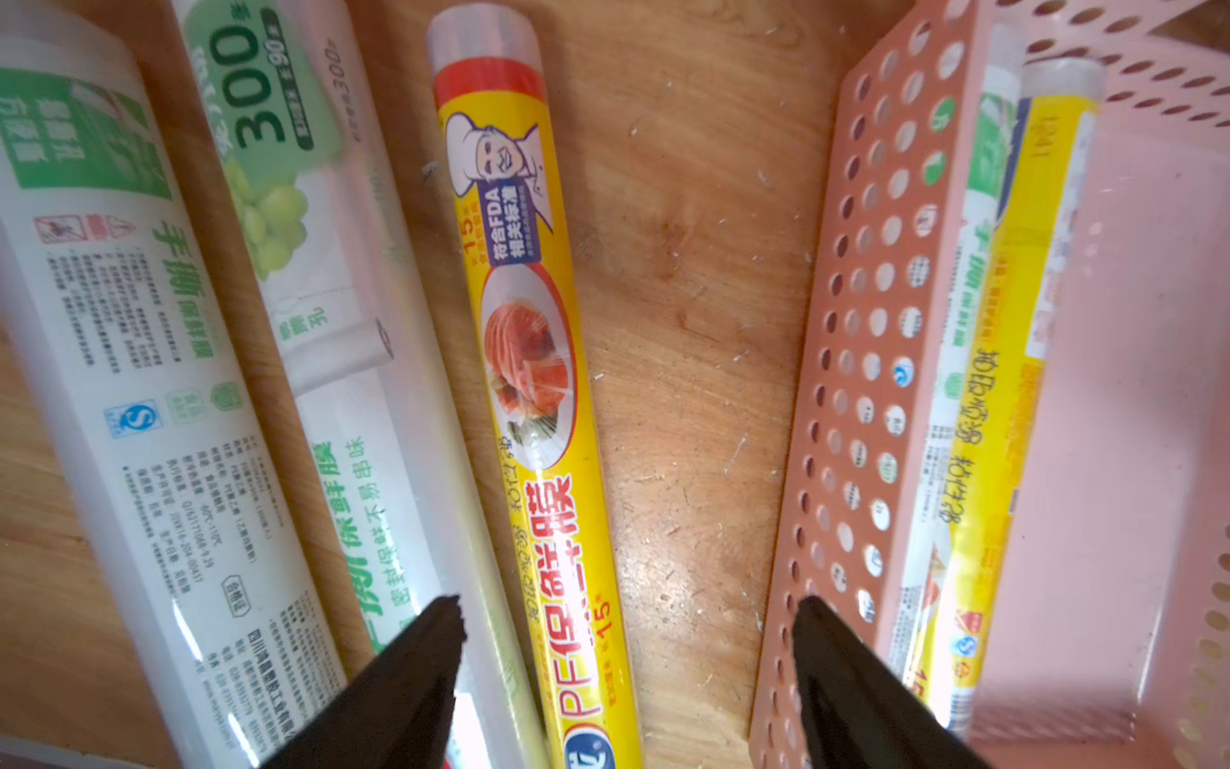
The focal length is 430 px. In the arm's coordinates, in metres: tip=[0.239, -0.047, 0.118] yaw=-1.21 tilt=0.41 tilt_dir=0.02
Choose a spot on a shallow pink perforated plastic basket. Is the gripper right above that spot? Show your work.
Shallow pink perforated plastic basket: at (1104, 684)
Going straight down, the gripper lands at: (593, 500)
Error right in the picture ≈ 0.291 m
Error up in the picture ≈ -0.128 m
Picture right, in the arm's axes = (cos(yaw), sin(yaw)) = (cos(-1.21), sin(-1.21)) = (0.353, -0.936)
Picture up, in the arm's axes = (-sin(yaw), cos(yaw)) = (0.936, 0.353)
Move = error right · picture right + error up · picture up = 0.291 · (0.353, -0.936) + (-0.128) · (0.936, 0.353) = (-0.017, -0.318) m
Goal = tip + move = (0.239, -0.047) + (-0.017, -0.318) = (0.222, -0.365) m
Length of the move = √((-0.017)² + (-0.318)²) = 0.318 m
Lined up (within 0.02 m)? 0.318 ≥ 0.02, so no
